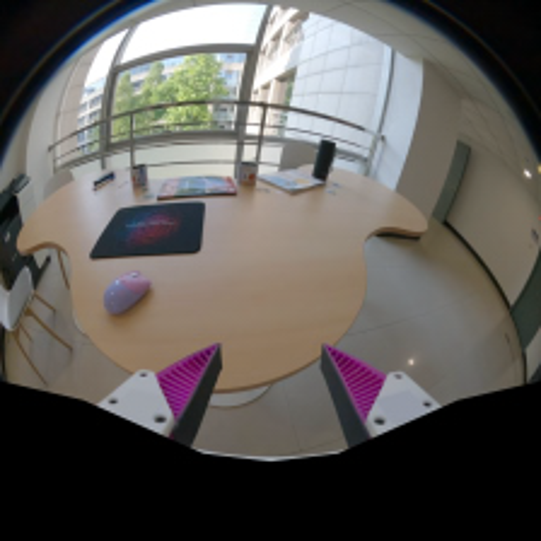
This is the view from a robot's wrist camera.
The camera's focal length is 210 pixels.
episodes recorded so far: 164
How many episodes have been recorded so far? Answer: 164 episodes
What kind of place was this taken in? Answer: An office-like room with large windows
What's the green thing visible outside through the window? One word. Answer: Tree
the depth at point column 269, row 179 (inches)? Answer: 32.1 inches
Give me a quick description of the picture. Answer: A fisheye view over a curved light wood table holding a mouse, a dark mat and a few small items, with two gripper fingers in front and a big window behind.
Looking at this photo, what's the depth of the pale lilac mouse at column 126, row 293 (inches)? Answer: 11.5 inches
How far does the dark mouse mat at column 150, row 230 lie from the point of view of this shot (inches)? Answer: 18.3 inches
